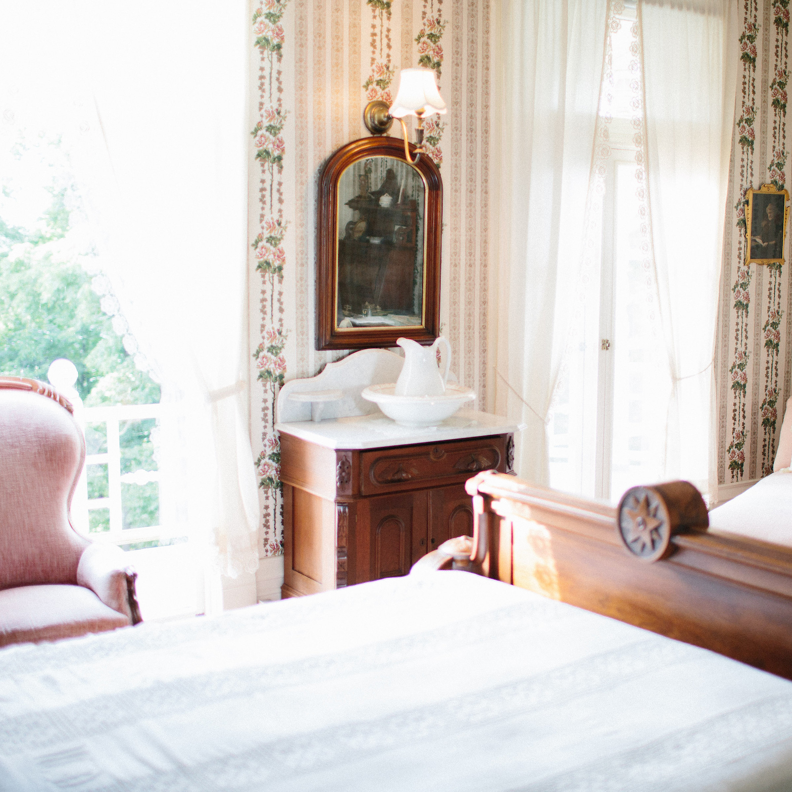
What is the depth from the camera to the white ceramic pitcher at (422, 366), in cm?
357.0
